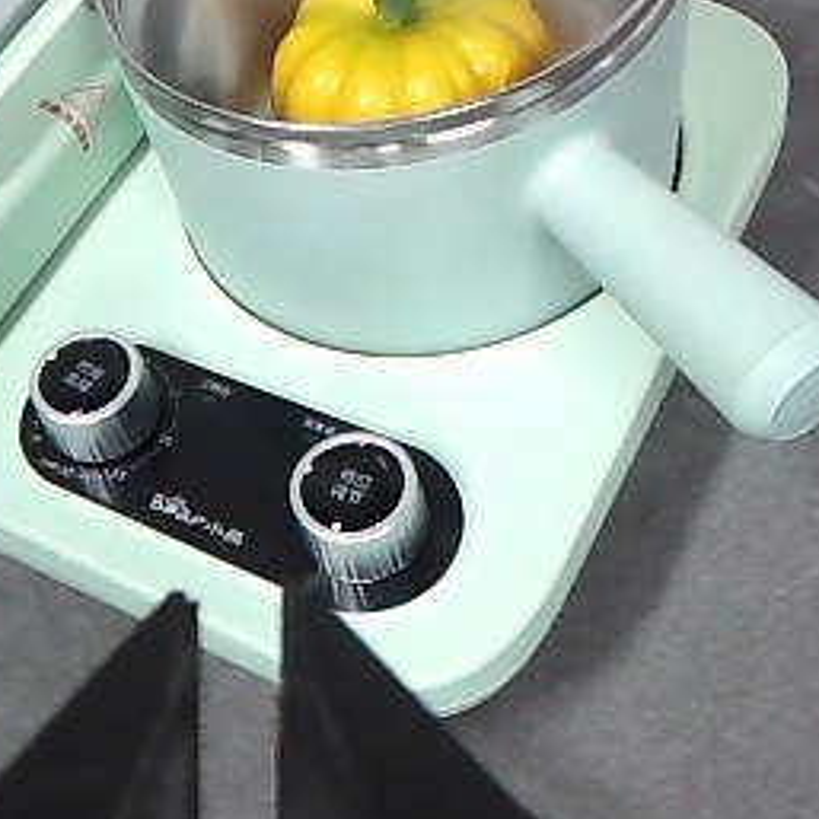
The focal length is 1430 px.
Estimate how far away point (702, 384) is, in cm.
32.1
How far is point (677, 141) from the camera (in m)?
0.422
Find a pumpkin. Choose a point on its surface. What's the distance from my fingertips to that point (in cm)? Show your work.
Where the fingertips would meet: pixel (244, 640), depth ≈ 12.3 cm
Pumpkin: pixel (422, 30), depth ≈ 39.1 cm
Ahead = object depth − fingertip depth = 39.1 − 12.3 = 26.8 cm
Right of the fingertips ≈ 5.1 cm
Down from the fingertips ≈ -10.2 cm
Distance = √(ahead² + right² + down²) = √(26.8² + 5.1² + (-10.2)²) = 29.1 cm
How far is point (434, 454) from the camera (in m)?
0.382
